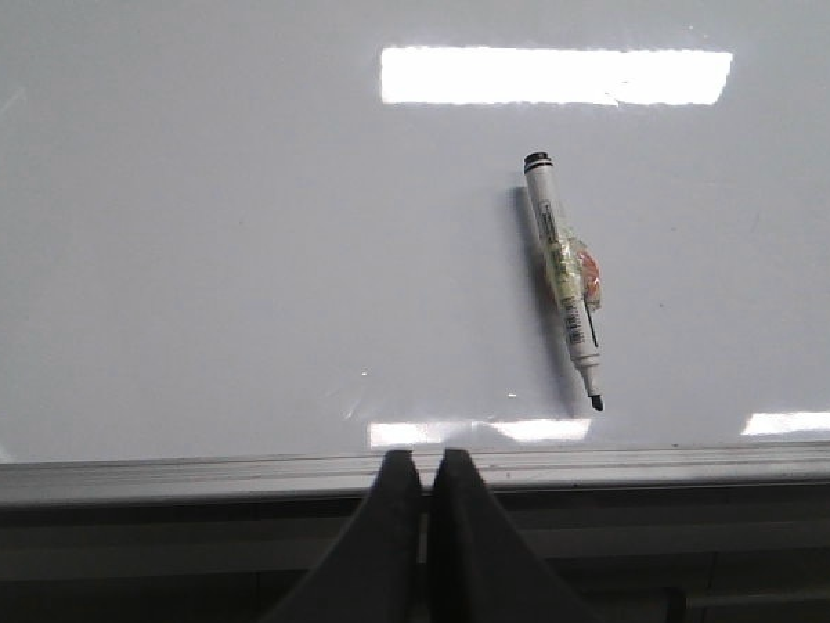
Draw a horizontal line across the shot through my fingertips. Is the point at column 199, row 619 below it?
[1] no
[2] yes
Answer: [2] yes
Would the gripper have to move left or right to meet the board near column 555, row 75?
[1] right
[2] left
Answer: [1] right
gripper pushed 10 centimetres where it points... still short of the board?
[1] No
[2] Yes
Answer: [2] Yes
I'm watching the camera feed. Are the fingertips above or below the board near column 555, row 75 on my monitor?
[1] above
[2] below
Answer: [2] below
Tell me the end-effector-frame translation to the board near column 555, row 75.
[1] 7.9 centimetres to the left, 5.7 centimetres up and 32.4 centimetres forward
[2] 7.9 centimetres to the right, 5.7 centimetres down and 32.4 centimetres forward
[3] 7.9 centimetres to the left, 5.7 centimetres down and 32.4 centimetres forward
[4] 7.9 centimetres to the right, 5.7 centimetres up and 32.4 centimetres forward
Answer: [4] 7.9 centimetres to the right, 5.7 centimetres up and 32.4 centimetres forward
